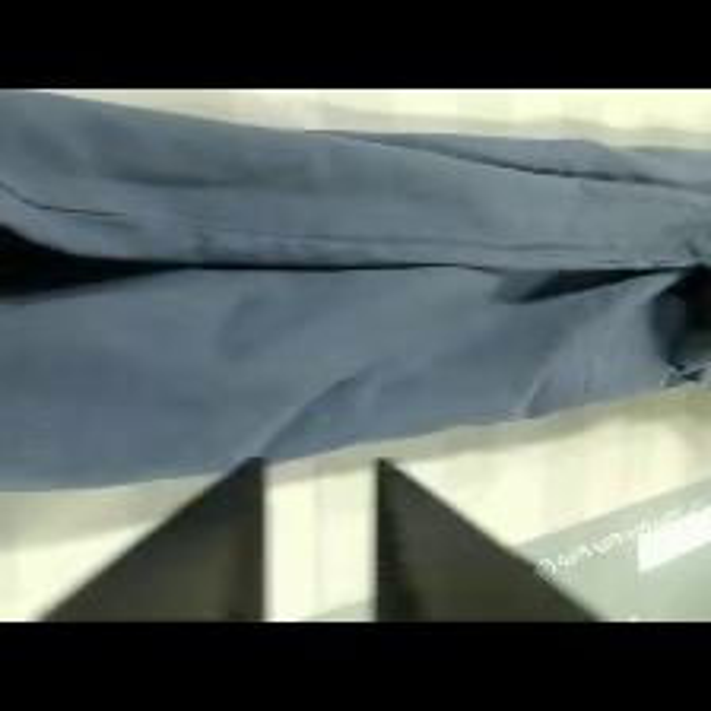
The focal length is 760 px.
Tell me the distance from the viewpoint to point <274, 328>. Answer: 10.6 inches
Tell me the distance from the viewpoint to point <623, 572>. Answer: 18.1 inches
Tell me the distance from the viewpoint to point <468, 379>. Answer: 13.5 inches
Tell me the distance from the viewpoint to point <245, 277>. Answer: 10.5 inches
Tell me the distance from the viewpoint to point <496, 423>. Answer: 14.8 inches
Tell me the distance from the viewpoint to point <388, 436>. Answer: 12.7 inches
